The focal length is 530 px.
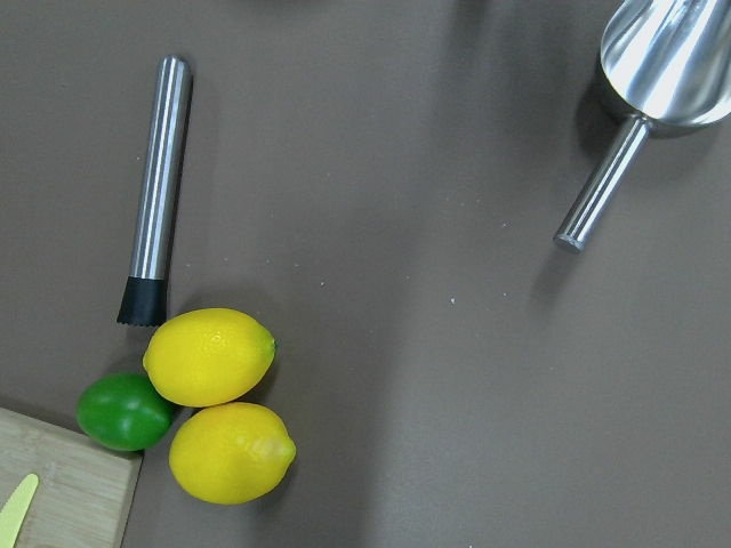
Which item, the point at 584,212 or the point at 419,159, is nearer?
the point at 584,212

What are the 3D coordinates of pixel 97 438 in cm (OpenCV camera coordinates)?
(-18.9, 11.7, 37.0)

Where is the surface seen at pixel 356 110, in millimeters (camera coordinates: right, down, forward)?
(-8, -122, 398)

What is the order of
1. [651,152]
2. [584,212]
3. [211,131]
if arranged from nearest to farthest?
1. [584,212]
2. [651,152]
3. [211,131]

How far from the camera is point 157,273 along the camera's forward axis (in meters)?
0.392

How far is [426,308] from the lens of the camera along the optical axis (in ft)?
1.263

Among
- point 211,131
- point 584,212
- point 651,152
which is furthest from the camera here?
point 211,131

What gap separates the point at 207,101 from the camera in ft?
1.357

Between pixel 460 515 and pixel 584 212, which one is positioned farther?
pixel 460 515

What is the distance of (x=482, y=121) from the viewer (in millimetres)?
386

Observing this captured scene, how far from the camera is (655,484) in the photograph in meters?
0.360

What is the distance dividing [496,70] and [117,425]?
0.368 m

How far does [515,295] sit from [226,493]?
0.774ft

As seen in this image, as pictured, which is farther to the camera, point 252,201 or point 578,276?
point 252,201

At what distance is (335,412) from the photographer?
0.390m

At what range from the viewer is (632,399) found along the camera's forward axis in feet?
1.197

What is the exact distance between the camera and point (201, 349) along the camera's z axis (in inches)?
13.62

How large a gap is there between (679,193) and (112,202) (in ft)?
1.386

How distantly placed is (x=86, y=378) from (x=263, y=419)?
16.6cm

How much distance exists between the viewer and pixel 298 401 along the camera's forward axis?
1.290 feet

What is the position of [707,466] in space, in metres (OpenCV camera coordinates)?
(0.231, 0.132, 0.357)

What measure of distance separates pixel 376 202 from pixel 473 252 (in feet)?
0.264

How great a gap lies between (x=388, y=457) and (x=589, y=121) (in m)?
0.281
